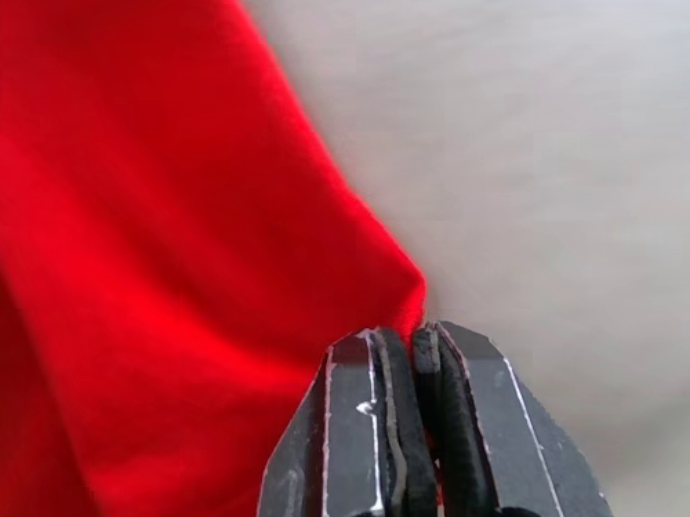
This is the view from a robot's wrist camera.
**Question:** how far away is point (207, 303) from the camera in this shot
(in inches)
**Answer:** approximately 4.1 inches

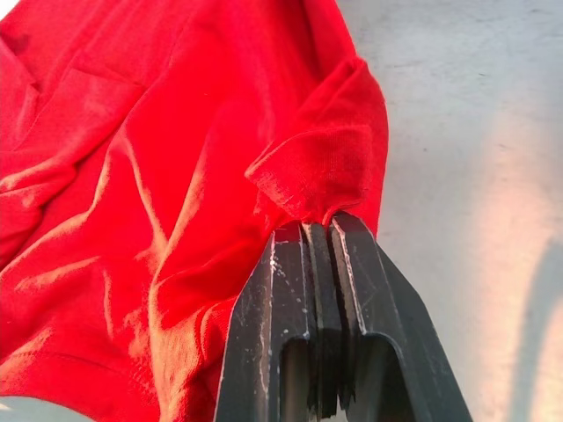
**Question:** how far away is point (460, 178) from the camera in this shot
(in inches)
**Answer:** approximately 5.9 inches

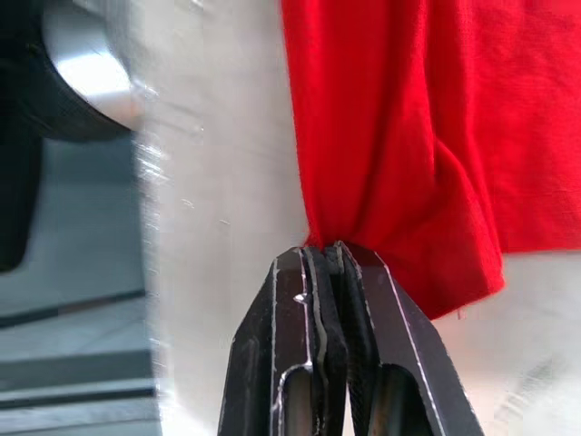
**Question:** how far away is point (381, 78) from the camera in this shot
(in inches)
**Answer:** approximately 3.6 inches

